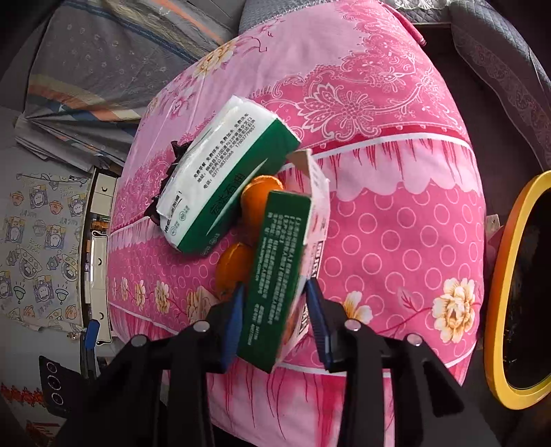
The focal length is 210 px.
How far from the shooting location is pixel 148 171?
367mm

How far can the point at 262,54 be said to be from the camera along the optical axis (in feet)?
0.821

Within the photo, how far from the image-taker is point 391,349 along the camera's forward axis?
6.6cm

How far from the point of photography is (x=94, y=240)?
65.98 inches

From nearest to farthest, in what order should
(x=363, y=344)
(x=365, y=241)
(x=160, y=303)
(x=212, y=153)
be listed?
(x=363, y=344)
(x=365, y=241)
(x=212, y=153)
(x=160, y=303)

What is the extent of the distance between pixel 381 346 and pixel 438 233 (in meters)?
0.100

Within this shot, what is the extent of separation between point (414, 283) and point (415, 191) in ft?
0.218

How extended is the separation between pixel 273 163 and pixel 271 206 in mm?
83

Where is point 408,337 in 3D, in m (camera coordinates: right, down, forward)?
(0.053, 0.041, 0.064)

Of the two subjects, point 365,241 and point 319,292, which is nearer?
point 319,292

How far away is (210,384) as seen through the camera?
0.196 meters

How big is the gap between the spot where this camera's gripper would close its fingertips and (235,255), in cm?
5.5

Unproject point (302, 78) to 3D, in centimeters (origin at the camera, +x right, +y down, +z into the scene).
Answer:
(3.2, -18.4, 19.9)

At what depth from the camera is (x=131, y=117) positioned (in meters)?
1.235

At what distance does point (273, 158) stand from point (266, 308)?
4.93 inches

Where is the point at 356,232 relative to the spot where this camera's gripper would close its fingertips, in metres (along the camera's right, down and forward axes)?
(0.059, -0.038, 0.020)

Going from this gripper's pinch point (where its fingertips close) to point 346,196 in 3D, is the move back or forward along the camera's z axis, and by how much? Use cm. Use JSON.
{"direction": "forward", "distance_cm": 2.8}

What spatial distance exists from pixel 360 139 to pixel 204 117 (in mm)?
257

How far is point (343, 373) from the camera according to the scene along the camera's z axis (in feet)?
0.433

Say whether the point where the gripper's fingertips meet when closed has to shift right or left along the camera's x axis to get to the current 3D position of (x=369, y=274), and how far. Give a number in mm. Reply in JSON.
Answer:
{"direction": "right", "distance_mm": 66}

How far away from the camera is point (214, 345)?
71 mm

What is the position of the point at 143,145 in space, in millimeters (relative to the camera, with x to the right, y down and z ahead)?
(-332, -223, 423)

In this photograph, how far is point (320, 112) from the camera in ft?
0.595

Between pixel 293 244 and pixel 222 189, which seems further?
pixel 222 189

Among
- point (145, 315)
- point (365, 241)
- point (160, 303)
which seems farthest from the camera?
point (145, 315)

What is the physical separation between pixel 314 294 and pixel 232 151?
130 mm
